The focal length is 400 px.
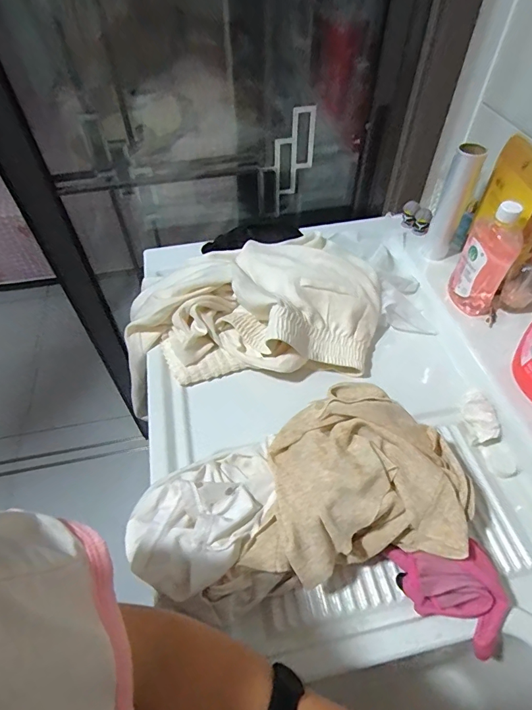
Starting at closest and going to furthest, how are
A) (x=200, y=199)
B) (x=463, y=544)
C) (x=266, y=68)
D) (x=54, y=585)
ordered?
1. (x=54, y=585)
2. (x=463, y=544)
3. (x=266, y=68)
4. (x=200, y=199)

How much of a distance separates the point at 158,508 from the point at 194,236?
2.043 feet

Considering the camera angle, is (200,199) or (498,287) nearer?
(498,287)

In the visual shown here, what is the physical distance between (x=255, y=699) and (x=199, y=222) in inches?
32.14

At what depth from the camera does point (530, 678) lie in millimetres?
474

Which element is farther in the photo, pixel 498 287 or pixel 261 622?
pixel 498 287

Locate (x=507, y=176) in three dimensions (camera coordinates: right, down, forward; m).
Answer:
(0.375, -0.276, 0.627)

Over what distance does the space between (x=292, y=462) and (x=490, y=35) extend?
0.728 metres

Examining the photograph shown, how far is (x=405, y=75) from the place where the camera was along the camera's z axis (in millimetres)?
672

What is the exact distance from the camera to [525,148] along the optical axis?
59.5cm

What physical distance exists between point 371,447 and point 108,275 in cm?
174.7

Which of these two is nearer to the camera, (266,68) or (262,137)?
(266,68)

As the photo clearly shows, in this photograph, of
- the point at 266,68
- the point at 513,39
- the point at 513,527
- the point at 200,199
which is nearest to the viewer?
the point at 513,527

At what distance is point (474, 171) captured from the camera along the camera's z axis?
2.117 feet

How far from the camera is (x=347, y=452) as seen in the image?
462 millimetres

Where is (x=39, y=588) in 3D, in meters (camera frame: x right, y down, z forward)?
(-0.117, 0.120, 0.209)

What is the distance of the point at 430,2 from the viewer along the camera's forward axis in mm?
600

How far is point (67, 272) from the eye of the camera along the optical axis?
0.855 metres

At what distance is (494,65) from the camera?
67.1 centimetres

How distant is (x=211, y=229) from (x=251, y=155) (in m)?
0.192

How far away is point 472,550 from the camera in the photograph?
440 millimetres

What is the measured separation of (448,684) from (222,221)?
884 mm

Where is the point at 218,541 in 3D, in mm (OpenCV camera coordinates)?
(-51, 203, 442)
